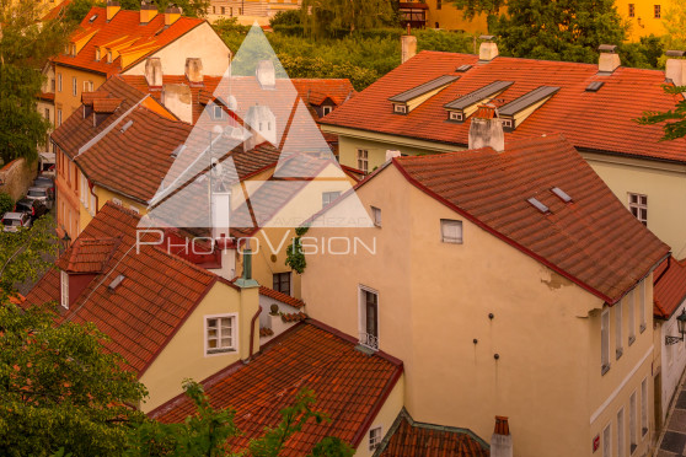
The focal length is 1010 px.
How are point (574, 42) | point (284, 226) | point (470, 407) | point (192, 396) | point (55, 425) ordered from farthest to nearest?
point (574, 42) > point (284, 226) > point (470, 407) > point (55, 425) > point (192, 396)

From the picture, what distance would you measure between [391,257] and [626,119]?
553 inches

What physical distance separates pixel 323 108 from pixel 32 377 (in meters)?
31.9

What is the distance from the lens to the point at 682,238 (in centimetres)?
2942

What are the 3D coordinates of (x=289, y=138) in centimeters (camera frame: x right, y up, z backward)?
(-188, 318, -3555)

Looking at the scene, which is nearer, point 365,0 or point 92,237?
point 92,237

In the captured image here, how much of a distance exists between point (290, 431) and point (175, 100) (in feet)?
92.2

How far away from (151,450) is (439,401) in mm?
10780

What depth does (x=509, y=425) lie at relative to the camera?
19293 millimetres

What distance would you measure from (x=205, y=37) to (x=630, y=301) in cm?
3615

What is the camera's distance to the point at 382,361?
20.1 meters

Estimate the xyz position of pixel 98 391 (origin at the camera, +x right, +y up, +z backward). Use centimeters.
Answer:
(-304, -202, -1264)

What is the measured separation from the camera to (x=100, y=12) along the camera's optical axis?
63.2 m

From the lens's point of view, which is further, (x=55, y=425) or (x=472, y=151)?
(x=472, y=151)

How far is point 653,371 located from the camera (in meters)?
24.1

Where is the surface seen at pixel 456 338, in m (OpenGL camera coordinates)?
(2.11, -2.04, -19.56)

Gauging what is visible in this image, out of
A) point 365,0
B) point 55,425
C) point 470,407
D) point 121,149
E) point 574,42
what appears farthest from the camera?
point 365,0

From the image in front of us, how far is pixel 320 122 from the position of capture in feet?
132

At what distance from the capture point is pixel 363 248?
2087 cm

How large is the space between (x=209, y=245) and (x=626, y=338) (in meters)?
9.16

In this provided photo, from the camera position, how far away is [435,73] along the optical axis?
130 ft

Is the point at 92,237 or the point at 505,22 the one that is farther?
the point at 505,22

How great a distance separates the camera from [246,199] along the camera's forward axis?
25.4 m
